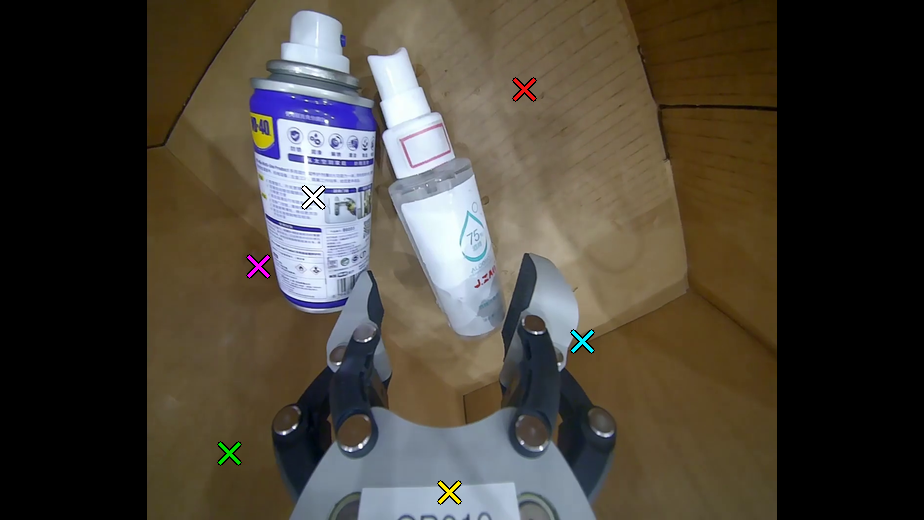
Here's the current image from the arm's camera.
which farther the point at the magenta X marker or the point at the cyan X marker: The point at the cyan X marker
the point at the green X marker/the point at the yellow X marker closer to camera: The point at the yellow X marker
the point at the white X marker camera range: 9.2cm
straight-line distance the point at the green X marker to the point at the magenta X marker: 8.7cm
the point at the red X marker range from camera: 10.9cm
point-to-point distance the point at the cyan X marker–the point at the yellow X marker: 18.6cm
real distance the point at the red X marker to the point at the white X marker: 10.6cm
